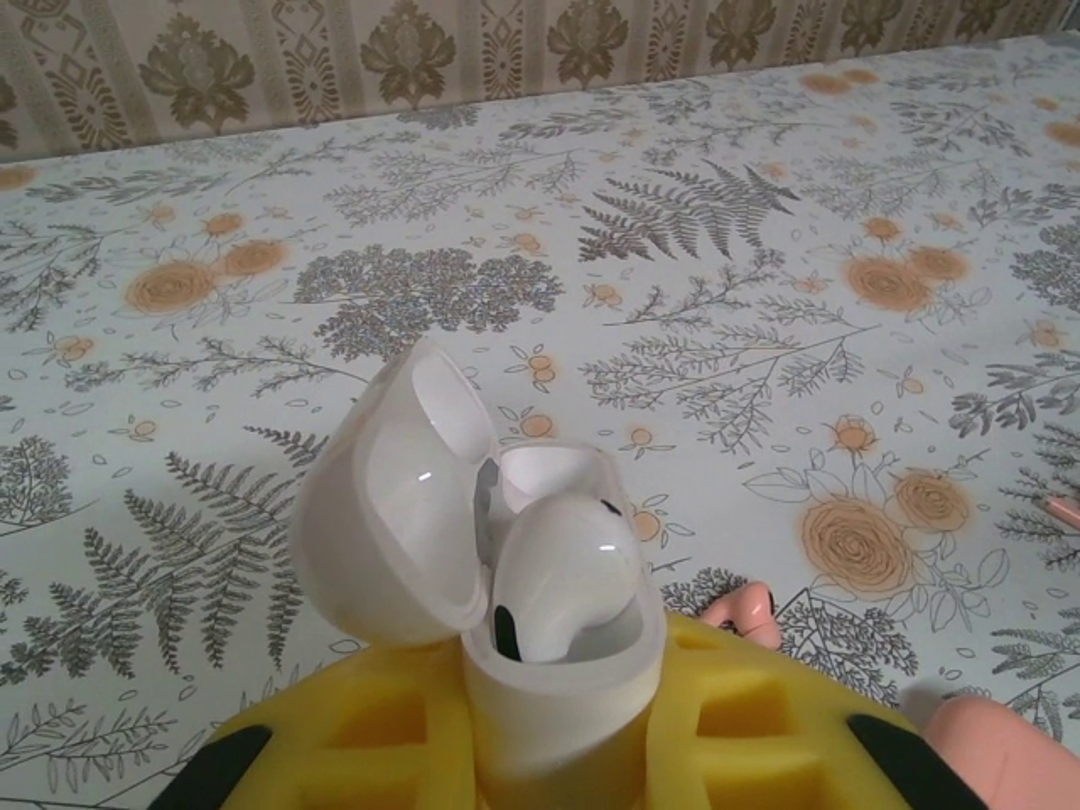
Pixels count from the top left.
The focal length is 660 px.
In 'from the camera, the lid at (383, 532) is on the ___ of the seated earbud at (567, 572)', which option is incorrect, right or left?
right
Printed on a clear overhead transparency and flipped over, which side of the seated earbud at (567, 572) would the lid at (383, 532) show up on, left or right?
right
